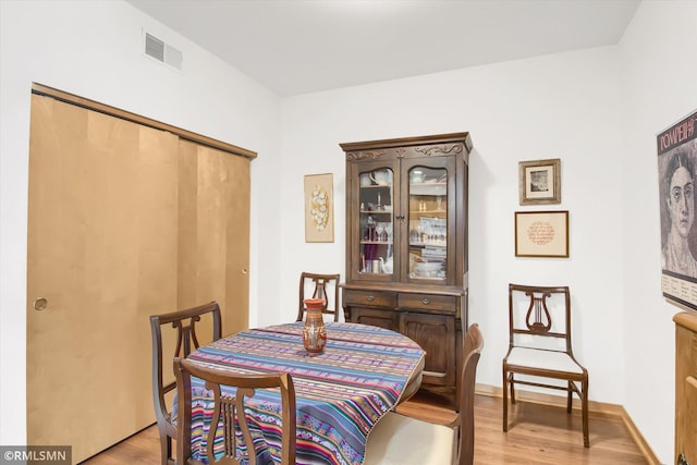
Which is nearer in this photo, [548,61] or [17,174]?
[17,174]

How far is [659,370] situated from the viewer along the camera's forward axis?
201cm

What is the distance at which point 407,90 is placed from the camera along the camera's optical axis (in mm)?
3354

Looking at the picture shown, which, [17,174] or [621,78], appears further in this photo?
[621,78]

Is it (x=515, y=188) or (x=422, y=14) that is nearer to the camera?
(x=422, y=14)

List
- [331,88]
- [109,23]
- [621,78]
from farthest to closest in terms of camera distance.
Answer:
[331,88] > [621,78] > [109,23]

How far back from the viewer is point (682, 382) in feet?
3.41

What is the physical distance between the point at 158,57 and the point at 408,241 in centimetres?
227

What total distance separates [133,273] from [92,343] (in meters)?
0.46

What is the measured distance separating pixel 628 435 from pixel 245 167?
3667 millimetres

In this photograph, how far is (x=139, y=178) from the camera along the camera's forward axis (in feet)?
7.83

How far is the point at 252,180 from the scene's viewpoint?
11.6ft

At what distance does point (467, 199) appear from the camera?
3.04 m

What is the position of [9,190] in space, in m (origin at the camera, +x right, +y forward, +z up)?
(-1.66, 1.74, 0.21)

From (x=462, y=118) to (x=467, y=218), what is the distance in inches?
35.2

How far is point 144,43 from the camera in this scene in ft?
7.75

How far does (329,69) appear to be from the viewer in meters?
3.21

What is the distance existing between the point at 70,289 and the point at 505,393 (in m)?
2.80

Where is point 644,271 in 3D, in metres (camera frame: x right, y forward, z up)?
(1.89, 2.26, -0.25)

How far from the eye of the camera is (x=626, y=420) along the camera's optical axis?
254 cm

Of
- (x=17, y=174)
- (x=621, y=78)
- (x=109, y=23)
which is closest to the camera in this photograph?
(x=17, y=174)

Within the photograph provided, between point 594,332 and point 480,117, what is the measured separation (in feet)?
6.47

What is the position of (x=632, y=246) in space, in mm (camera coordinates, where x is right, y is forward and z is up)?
(1987, 2486, -99)
